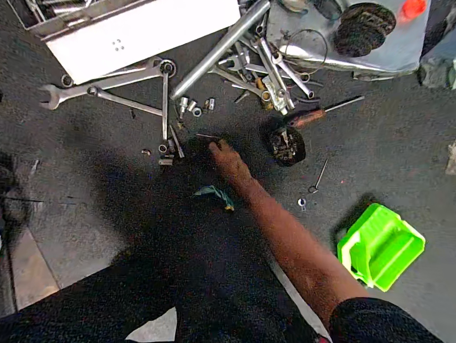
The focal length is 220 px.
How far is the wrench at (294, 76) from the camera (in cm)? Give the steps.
Edges: (274, 55), (311, 98)
Real size parallel to the image plane ≈ 15.0 cm
Apparent size = √((311 − 274)² + (98 − 55)²) = 57 px
Distance = focal length × real size ÷ apparent size = 220 × 15.0 ÷ 57 = 57.9 cm
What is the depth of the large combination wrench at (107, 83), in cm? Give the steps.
Edges: (39, 103), (176, 69)
Real size parallel to the image plane ≈ 36.8 cm
Apparent size = √((176 − 39)² + (103 − 69)²) = 141 px
Distance = focal length × real size ÷ apparent size = 220 × 36.8 ÷ 141 = 57.4 cm
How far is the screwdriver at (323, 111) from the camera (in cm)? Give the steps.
Edges: (289, 126), (359, 95)
Real size parallel to the image plane ≈ 20.9 cm
Apparent size = √((359 − 289)² + (126 − 95)²) = 77 px
Distance = focal length × real size ÷ apparent size = 220 × 20.9 ÷ 77 = 59.7 cm
